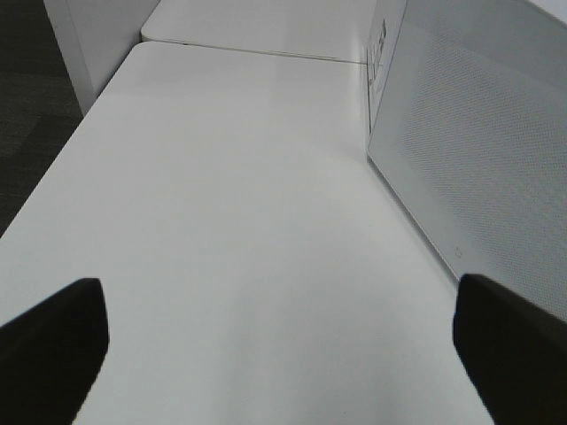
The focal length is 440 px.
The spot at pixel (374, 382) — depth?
about 297 millimeters
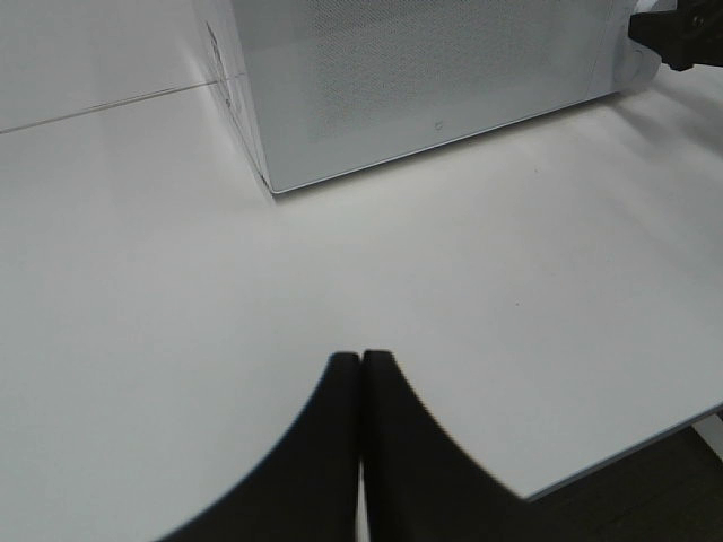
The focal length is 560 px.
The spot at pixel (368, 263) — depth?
about 395 millimeters
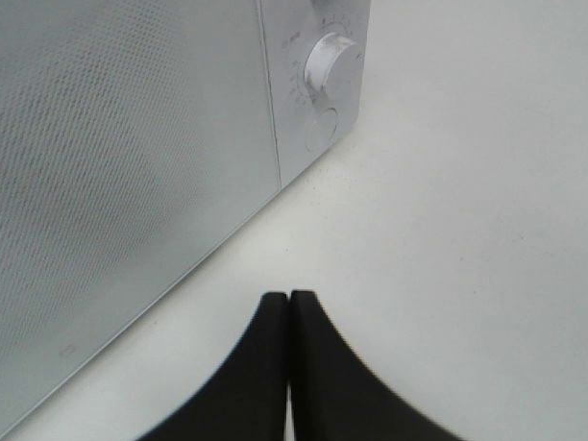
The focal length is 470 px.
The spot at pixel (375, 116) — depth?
about 366 millimeters
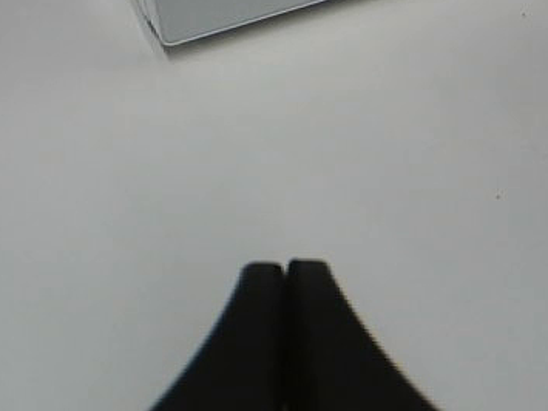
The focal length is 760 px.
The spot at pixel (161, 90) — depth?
about 496 millimeters
